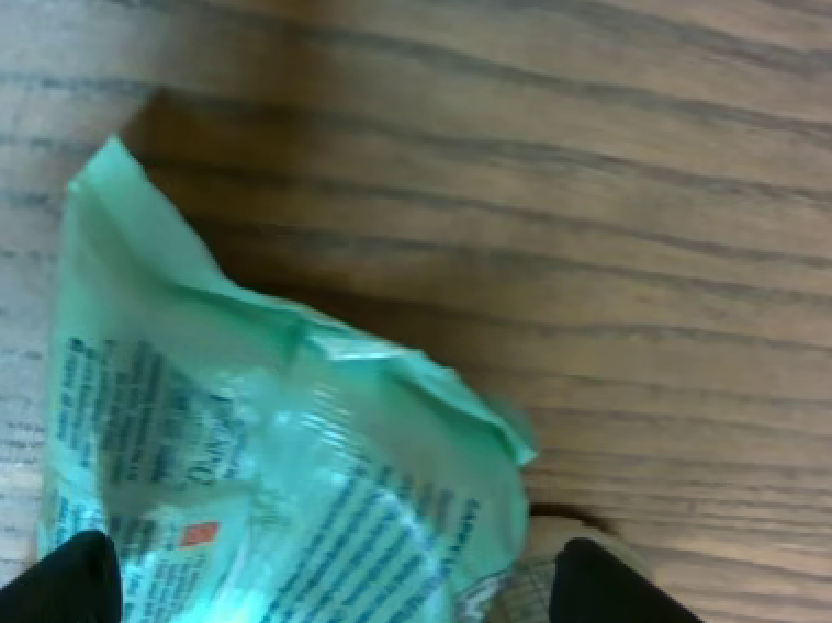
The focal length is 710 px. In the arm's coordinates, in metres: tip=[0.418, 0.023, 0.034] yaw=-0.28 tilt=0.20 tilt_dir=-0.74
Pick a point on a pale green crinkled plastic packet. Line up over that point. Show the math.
Pale green crinkled plastic packet: pixel (288, 463)
Spot straight below the gripper: (331, 526)
Error right in the image ~ -0.005 m
Error up in the image ~ 0.007 m
Image right, in the arm's axes = (cos(yaw), sin(yaw)) = (cos(-0.28), sin(-0.28)) = (0.961, -0.276)
Image up, in the arm's axes = (-sin(yaw), cos(yaw)) = (0.276, 0.961)
Move = error right * image right + error up * image up = -0.005 * (0.961, -0.276) + 0.007 * (0.276, 0.961) = (-0.003, 0.008) m
Target = tip + move = (0.418, 0.023) + (-0.003, 0.008) = (0.415, 0.031) m
Length of the move = sqrt((-0.003)**2 + 0.008**2) = 0.009 m
Lined up before moving (within 0.02 m)? 0.009 < 0.02, so yes
